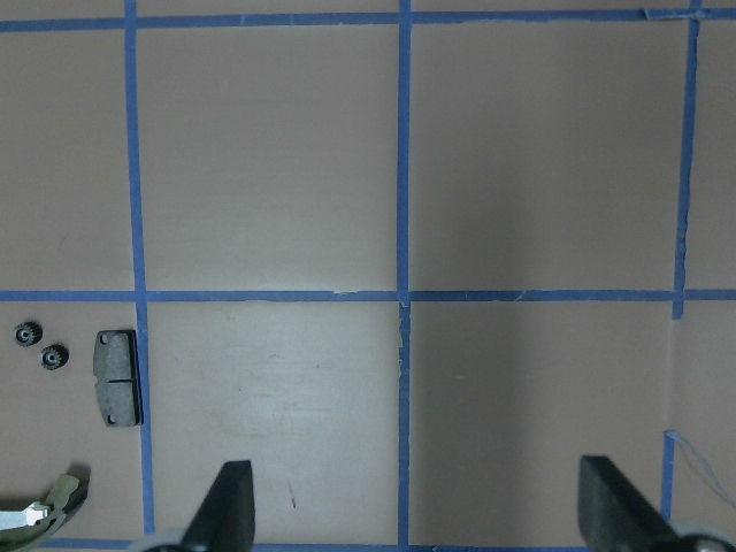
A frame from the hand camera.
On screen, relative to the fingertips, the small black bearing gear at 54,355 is higher.
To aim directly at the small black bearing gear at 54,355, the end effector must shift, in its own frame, down.
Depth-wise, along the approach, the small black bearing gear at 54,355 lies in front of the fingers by 31.7 centimeters.
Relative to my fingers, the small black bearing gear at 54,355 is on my left.
